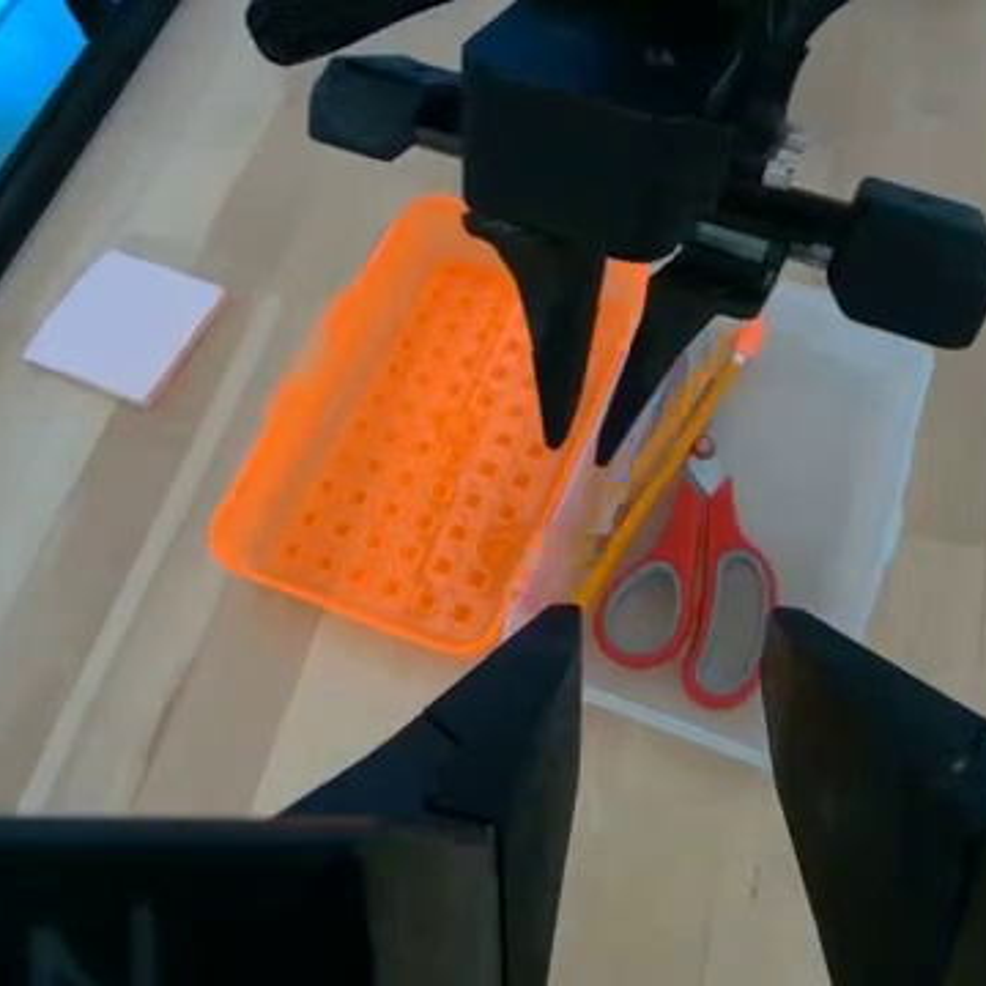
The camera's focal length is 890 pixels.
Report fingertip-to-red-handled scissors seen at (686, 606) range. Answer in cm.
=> 27.5 cm.
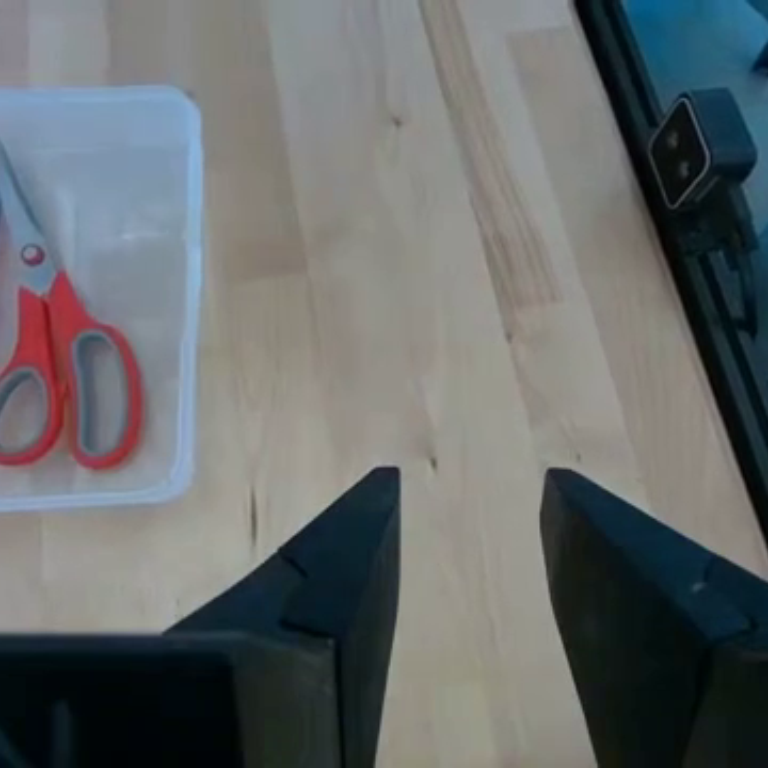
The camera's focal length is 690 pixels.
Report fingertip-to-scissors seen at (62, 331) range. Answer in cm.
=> 29.7 cm.
